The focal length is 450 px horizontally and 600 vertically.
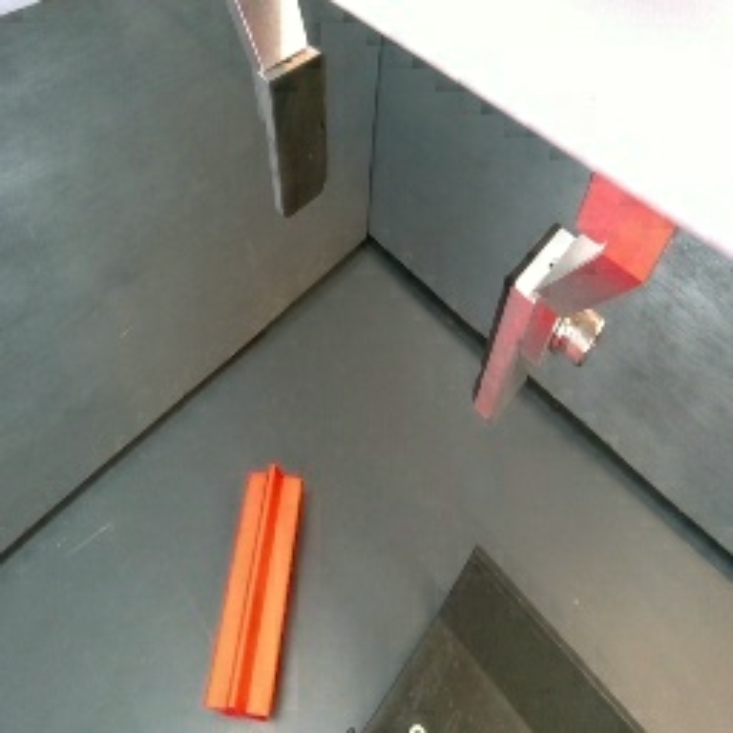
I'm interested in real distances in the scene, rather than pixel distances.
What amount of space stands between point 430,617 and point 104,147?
31.0 centimetres

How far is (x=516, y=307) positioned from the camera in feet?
0.345

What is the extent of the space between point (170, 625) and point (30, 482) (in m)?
0.116

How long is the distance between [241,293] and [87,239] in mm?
107

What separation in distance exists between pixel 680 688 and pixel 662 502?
0.088 metres

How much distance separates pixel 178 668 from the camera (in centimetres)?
25.5

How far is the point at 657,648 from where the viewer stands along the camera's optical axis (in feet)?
0.851

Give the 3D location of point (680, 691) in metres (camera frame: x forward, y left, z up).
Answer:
(0.249, -0.181, -0.135)

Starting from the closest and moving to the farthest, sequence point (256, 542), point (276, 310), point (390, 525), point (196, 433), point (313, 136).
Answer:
point (313, 136), point (256, 542), point (390, 525), point (196, 433), point (276, 310)

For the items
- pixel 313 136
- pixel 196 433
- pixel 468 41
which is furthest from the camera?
pixel 196 433

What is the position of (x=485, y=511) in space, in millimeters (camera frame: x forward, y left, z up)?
(299, -85, -71)

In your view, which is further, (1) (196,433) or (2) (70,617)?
(1) (196,433)

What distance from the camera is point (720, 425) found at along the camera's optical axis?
0.913 feet

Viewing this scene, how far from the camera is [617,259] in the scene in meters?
0.091

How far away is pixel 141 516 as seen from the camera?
0.296 metres

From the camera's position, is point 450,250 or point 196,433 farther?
point 450,250

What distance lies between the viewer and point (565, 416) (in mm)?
332

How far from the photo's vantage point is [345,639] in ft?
0.858

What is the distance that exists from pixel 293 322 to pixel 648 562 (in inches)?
11.12

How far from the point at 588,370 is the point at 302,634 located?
0.234 metres

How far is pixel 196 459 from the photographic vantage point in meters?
0.315

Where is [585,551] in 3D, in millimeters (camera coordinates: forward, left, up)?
(286, -146, -87)
